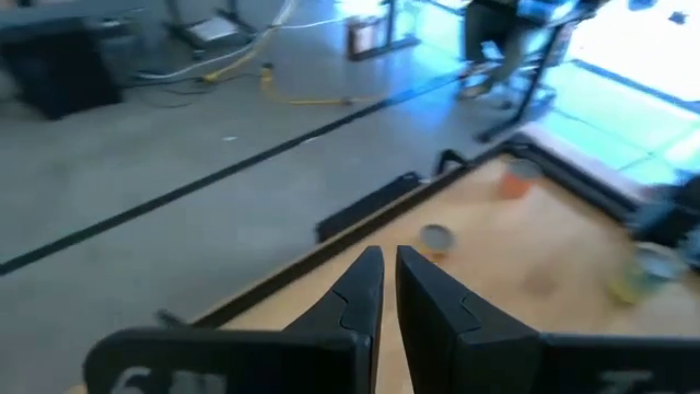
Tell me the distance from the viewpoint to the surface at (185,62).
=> 2.84 metres
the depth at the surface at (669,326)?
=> 0.58 metres
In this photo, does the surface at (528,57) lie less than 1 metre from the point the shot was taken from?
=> no
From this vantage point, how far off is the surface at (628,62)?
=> 2.76 metres
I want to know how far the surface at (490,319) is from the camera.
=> 0.06 metres
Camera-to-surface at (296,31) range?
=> 3.31 metres
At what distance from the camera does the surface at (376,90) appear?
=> 2.72 metres
